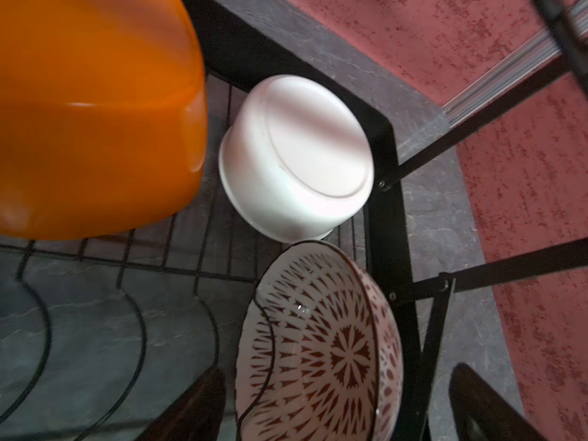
A hand reaching in from which edge of the photo is less likely to knock the orange bowl located at (74,115), right or left?
A. right B. left
A.

To centre the orange bowl located at (74,115) in the shot, which way should the camera pan, left or right?
A. left B. right
A.

